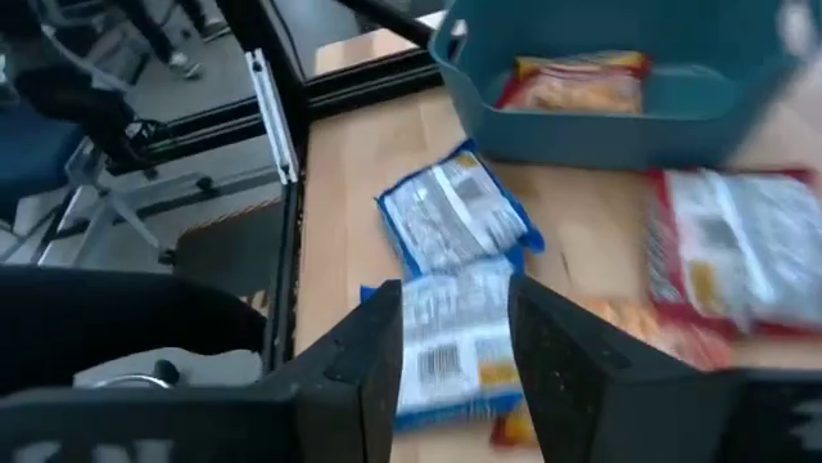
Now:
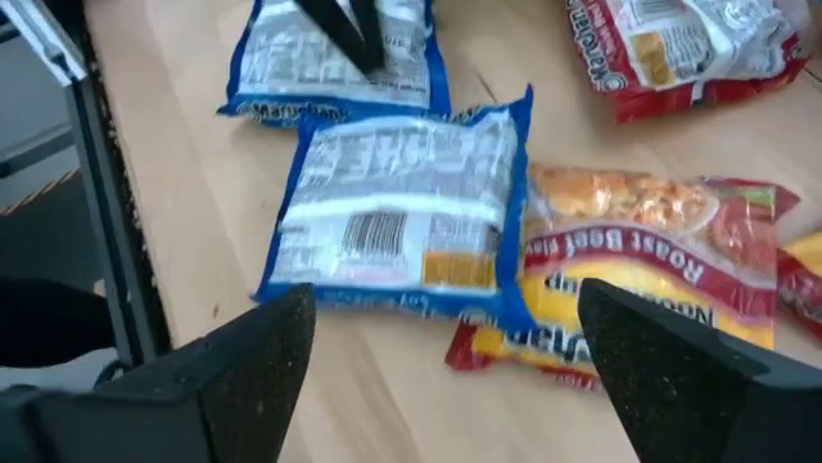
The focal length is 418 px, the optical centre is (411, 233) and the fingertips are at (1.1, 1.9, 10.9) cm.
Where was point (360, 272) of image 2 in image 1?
[436, 394]
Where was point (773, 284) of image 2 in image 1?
out of view
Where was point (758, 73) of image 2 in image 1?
[802, 321]
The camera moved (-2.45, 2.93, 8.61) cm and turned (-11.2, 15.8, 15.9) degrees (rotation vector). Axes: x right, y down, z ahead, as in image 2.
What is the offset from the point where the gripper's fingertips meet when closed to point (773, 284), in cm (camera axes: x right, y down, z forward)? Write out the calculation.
Same point in image 1: out of view, so can't triangulate
Estimated depth ≈ 17.2 cm
Right of the camera ≈ 15.1 cm
Down from the camera ≈ 2.2 cm
Offset = (right, down, depth) − fingertips = (15.1, 2.2, 17.2) − (1.1, 1.9, 10.9) = (14.0, 0.3, 6.3) cm
Would closing now pinch that exact spot? no
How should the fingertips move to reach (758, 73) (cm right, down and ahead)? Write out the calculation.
Same point in image 1: (802, 321)
Lens distortion: small
Without the rotation = (802, 321) rotated by (11.2, -15.8, -15.9) degrees = (625, 154)
Shift in x = 625 − 758 = -133 px
Pixels from centre = 625 − 411 = 214 px
Depth = (focal length × move right − pixels from centre × move ahead) ÷ shift = (418 × (-2.45) − 214 × 8.61) ÷ (-133) = (-1024.1 − 1842.54) ÷ (-133) = -2866.64 ÷ (-133) = 21.6 cm
Right of the camera ≈ 18.2 cm
Down from the camera ≈ -8.3 cm
Offset = (right, down, depth) − fingertips = (18.2, -8.3, 21.6) − (1.1, 1.9, 10.9) = (17.1, -10.2, 10.7) cm
Would closing now pinch that exact spot? no
